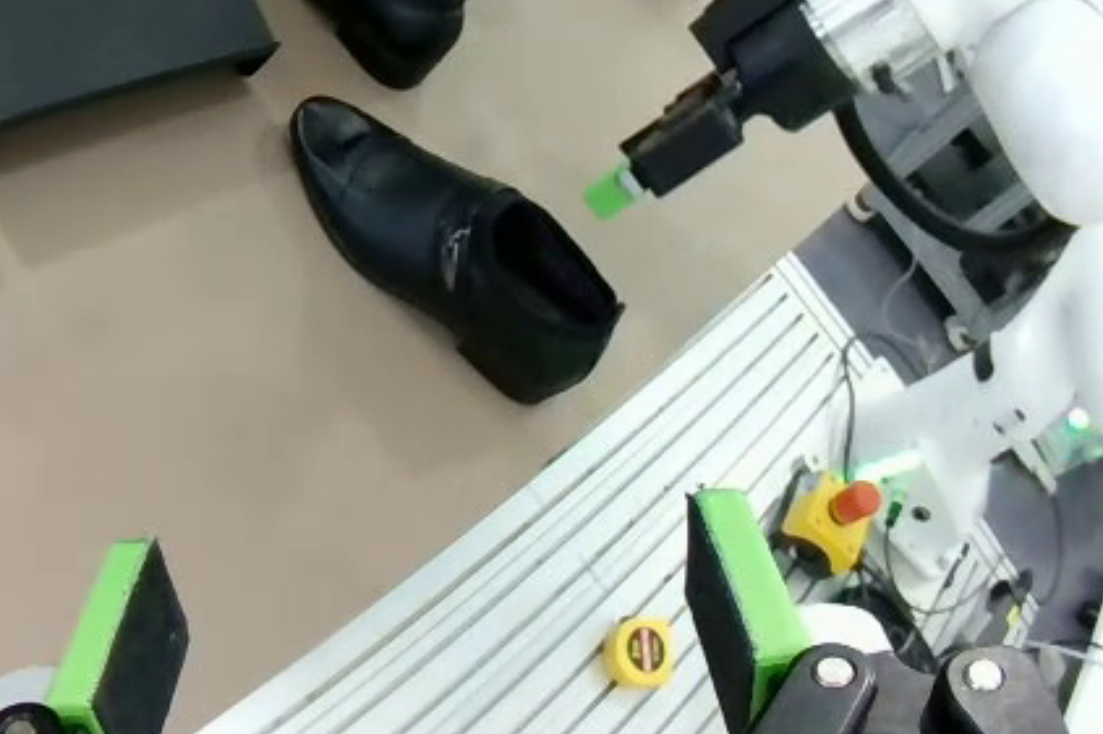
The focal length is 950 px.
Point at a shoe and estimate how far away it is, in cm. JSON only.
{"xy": [440, 236], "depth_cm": 61.4}
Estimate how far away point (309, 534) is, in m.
0.541
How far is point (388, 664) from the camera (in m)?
0.660
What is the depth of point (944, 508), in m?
0.884
